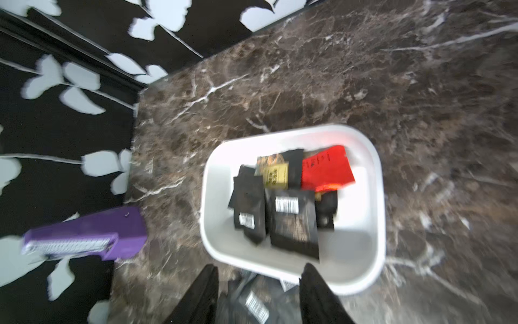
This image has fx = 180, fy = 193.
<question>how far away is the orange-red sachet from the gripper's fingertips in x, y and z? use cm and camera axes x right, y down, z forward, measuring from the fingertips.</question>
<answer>[9.0, -4.8, 13.9]</answer>
